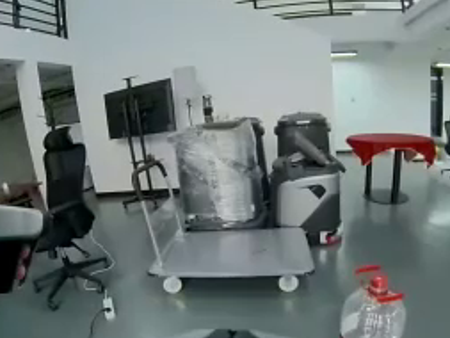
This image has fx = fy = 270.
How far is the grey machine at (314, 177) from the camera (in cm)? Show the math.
Physical span ~ 51.8 cm
Endpoints: (273, 175), (338, 179)
Span in the image = sqrt((338 - 273)**2 + (179 - 175)**2) = 65 px
Distance from the camera = focal length * physical span / span in the image = 270 * 51.8 / 65 = 215.2 cm
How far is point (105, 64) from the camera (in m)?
3.702
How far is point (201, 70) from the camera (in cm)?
344.6
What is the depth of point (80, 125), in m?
4.168
